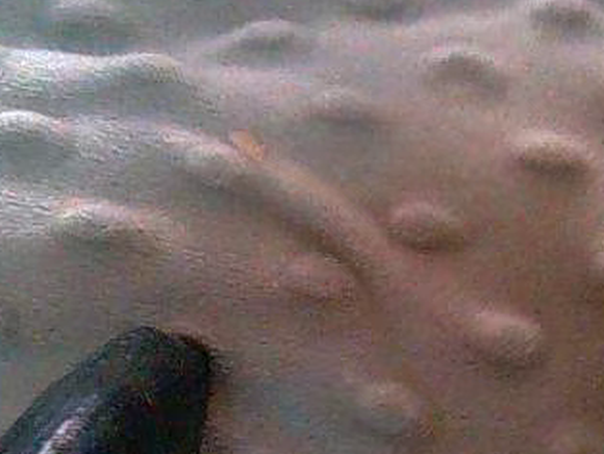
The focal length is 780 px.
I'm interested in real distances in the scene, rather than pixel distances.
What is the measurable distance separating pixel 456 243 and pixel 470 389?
0.062 feet

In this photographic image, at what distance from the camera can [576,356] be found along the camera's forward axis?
0.322 ft

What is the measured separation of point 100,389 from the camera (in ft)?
0.263

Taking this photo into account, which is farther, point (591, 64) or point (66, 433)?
point (591, 64)

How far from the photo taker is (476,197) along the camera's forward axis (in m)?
0.102

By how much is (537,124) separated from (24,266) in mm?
69

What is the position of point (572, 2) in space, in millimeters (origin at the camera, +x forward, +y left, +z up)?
(114, -39, 32)

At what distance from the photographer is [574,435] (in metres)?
0.097

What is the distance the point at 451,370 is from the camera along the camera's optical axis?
9.8 cm

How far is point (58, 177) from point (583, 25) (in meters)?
0.075

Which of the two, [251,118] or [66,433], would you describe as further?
[251,118]

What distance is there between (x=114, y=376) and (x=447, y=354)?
4.1 centimetres

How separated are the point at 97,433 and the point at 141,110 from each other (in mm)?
50

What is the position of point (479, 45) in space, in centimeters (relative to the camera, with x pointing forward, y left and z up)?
(11.0, -2.5, 2.5)

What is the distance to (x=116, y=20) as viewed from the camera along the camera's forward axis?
0.117 m

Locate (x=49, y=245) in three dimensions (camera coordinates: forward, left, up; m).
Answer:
(0.102, 0.031, -0.003)

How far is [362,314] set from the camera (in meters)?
0.101

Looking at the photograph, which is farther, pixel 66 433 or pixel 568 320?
pixel 568 320

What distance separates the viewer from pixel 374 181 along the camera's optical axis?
0.104 meters

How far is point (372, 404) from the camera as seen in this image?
9.9 cm
